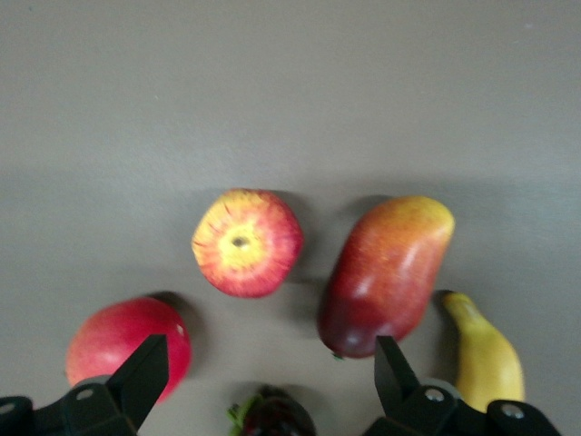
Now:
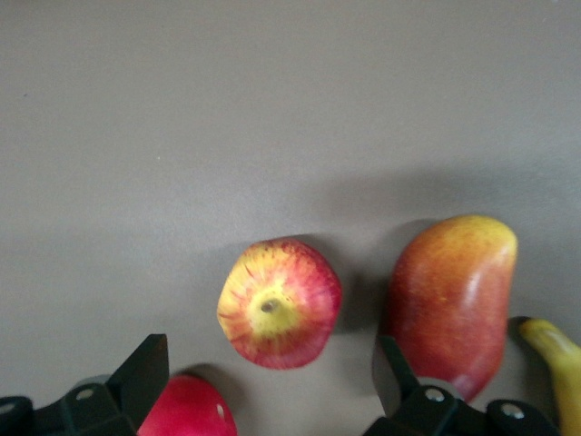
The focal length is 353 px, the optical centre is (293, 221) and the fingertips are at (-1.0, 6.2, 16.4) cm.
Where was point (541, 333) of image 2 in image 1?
[459, 304]
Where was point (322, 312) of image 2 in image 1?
[284, 253]
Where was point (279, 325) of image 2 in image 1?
[245, 258]
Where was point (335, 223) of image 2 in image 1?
[307, 185]
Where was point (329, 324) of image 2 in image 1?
[288, 265]
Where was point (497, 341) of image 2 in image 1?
[421, 300]
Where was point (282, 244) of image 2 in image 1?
[259, 192]
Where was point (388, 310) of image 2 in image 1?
[338, 262]
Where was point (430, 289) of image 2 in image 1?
[376, 249]
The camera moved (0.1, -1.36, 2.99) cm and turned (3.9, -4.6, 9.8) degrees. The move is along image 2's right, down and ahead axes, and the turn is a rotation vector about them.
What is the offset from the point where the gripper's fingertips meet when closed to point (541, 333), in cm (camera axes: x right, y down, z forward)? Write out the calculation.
Match in image 1: (459, 304)
Lens distortion: small
With the camera's turn undone = (459, 304) rotated by (-3.9, 4.6, -9.8) degrees = (513, 300)
Shift in y = 300 - 333 = -33 px
Pixels from centre = 300 - 221 = 79 px
Depth = (focal length * move down - pixels from centre * move ahead) / shift = (353 * (-1.36) - 79 * 2.99) / (-33) = (-480.08 - 236.21) / (-33) = -716.29 / (-33) = 21.7 cm
Right of the camera ~ 15.4 cm
Down from the camera ~ 7.0 cm
Offset = (right, down, depth) - fingertips = (15.4, 7.0, 21.7) - (-1.0, 6.2, 16.4) = (16.4, 0.8, 5.3) cm
Between the fingers? no
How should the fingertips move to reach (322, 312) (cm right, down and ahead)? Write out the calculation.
Match in image 1: (284, 253)
Lens distortion: small
With the camera's turn undone = (284, 253) rotated by (-3.9, 4.6, -9.8) degrees = (320, 276)
Shift in y = 276 - 312 = -36 px
Pixels from centre = 276 - 221 = 55 px
Depth = (focal length * move down - pixels from centre * move ahead) / shift = (353 * (-1.36) - 55 * 2.99) / (-36) = (-480.08 - 164.45) / (-36) = -644.53 / (-36) = 17.9 cm
Right of the camera = (x - centre x) * depth / focal length = (322 - 293) * 17.9 / 353 = 1.5 cm
Down from the camera = (y - centre y) * depth / focal length = (312 - 221) * 17.9 / 353 = 4.6 cm
Offset = (right, down, depth) - fingertips = (1.5, 4.6, 17.9) - (-1.0, 6.2, 16.4) = (2.5, -1.6, 1.5) cm
Between the fingers? no
